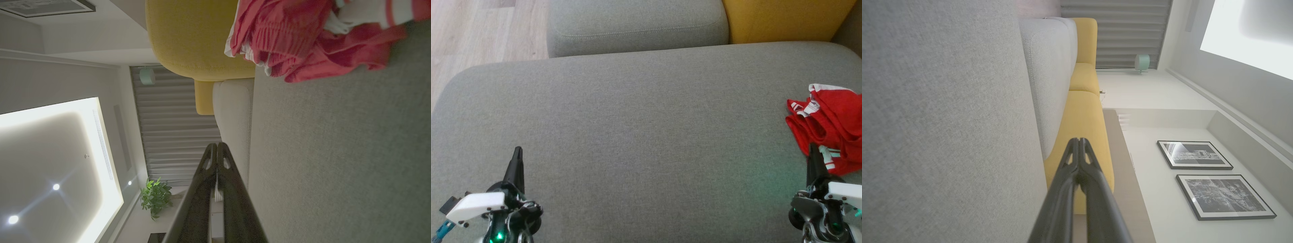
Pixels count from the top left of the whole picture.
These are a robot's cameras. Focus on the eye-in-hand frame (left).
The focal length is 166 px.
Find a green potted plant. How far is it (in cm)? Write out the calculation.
Position in the image: (155, 197)
Endpoints: (142, 208), (167, 185)
Apparent size = sqrt((167 - 142)^2 + (208 - 185)^2) = 34 px
Physical size: about 74.4 cm
Distance = focal length * physical size / apparent size = 166 * 74.4 / 34 = 363.2 cm
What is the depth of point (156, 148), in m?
4.189
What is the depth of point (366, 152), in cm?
12.0
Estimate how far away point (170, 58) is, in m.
0.511
